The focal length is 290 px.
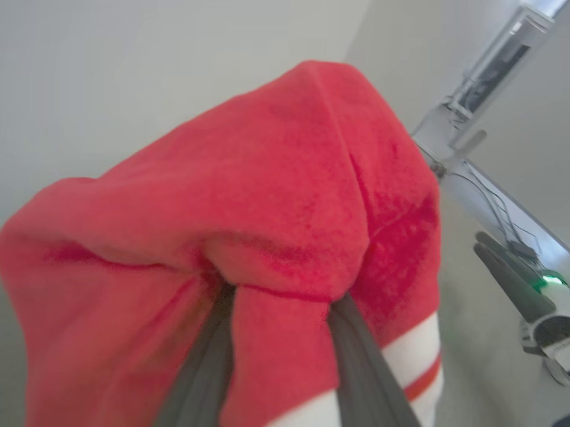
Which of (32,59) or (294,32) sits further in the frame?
(294,32)

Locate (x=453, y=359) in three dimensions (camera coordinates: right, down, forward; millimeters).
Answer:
(210, 183, 361)

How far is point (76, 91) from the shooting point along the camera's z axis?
31.8cm

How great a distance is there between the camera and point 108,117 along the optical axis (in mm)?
362

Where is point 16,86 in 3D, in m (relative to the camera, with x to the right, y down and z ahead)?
(-0.272, -0.128, 0.280)

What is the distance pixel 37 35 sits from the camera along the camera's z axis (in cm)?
26.0

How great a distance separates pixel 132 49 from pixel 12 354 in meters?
0.32

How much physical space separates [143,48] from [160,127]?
11.4 cm

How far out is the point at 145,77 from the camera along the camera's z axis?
352 mm

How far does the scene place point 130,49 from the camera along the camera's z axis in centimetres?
31.8

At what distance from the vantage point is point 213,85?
0.42 metres

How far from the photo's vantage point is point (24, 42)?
0.846 ft

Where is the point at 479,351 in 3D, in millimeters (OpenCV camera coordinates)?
(263, 188, 388)

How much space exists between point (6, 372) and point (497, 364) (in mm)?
538

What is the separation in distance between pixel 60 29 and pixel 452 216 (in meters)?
0.67

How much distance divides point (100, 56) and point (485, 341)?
1.988ft

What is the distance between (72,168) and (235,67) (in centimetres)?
26.3

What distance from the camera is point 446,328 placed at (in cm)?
38.9

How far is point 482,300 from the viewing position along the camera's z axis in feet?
1.49

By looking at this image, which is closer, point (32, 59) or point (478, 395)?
point (32, 59)
